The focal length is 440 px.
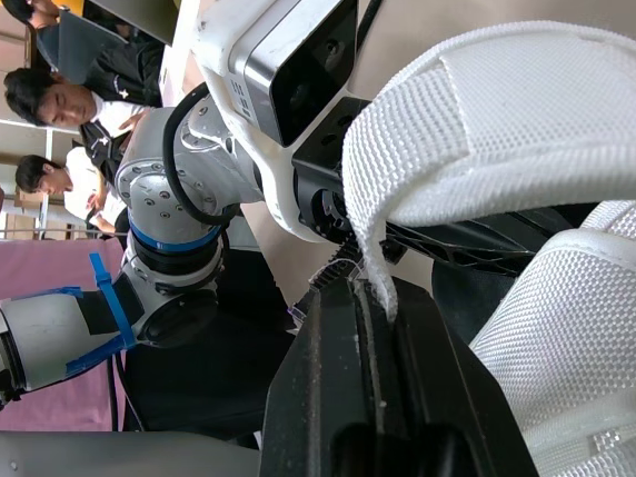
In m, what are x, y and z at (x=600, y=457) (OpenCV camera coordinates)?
(0.058, 0.045, 0.086)

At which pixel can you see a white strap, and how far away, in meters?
[505,123], 0.060 meters

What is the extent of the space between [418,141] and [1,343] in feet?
0.957

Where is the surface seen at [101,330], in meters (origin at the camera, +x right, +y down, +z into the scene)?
(-0.143, 0.061, 0.289)

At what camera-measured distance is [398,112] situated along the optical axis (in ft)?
0.223

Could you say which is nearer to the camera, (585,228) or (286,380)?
(286,380)

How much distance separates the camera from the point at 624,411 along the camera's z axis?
0.279ft

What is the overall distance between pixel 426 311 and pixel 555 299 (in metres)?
0.044

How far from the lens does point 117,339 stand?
29.6 centimetres

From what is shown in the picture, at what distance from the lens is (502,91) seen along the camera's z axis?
0.207 ft

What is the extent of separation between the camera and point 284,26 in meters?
0.116

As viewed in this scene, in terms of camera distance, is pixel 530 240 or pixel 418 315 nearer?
pixel 418 315

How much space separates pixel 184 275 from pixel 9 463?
0.449 feet

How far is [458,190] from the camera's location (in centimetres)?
6.1

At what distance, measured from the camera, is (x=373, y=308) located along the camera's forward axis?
7.4cm

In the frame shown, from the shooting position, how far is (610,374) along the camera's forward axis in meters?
0.088

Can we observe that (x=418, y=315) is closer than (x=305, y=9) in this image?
Yes

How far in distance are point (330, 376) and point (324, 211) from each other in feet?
0.393
